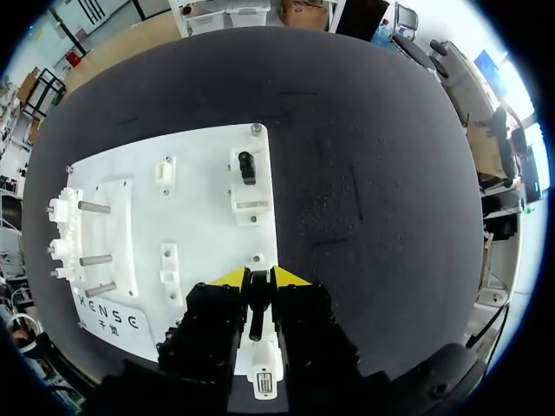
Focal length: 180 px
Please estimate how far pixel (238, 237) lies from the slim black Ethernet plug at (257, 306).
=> 66 millimetres
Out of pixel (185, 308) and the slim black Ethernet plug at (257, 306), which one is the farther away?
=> pixel (185, 308)
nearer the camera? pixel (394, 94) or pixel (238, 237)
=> pixel (238, 237)
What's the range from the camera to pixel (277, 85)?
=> 178 millimetres
